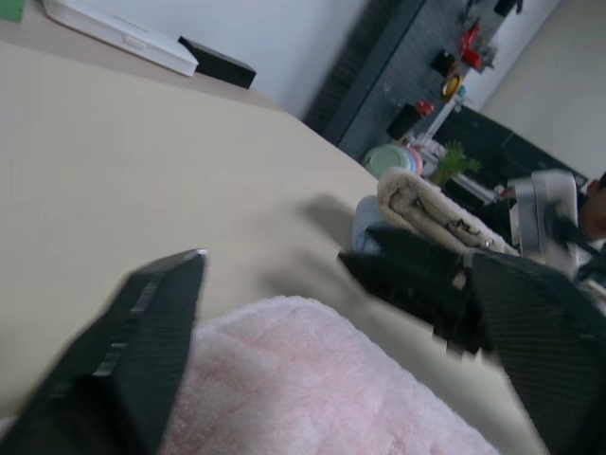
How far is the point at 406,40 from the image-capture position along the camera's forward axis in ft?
3.475

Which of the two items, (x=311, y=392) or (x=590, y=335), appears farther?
(x=311, y=392)

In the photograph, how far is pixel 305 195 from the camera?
0.419m

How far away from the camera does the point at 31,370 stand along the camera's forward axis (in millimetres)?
122

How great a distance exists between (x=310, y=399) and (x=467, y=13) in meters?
1.514

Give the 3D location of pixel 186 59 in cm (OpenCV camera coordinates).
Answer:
(-18.0, -26.2, 57.3)

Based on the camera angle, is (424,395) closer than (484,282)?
No

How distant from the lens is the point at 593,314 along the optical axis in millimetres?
65

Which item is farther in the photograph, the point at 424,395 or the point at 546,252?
the point at 546,252

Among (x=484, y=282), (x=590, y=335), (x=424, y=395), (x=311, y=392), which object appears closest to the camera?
(x=590, y=335)

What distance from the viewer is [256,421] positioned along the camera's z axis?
4.12 inches

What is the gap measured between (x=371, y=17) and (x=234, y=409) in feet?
4.212

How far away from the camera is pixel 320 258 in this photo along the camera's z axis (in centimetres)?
30.9

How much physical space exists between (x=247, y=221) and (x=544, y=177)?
207mm

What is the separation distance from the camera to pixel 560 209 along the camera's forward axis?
0.226 meters

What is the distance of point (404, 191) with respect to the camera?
0.343 metres

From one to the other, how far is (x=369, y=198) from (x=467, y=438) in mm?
270

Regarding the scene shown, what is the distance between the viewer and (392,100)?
1.243 meters

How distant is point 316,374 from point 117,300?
0.273 ft

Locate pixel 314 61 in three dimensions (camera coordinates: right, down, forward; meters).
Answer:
(0.035, -0.482, 1.069)

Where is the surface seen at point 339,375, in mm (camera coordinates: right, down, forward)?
(14, 55, 139)

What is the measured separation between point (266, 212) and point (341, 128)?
85.1 cm

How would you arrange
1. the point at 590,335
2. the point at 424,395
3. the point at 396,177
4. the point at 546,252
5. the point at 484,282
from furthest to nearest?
the point at 396,177, the point at 546,252, the point at 424,395, the point at 484,282, the point at 590,335
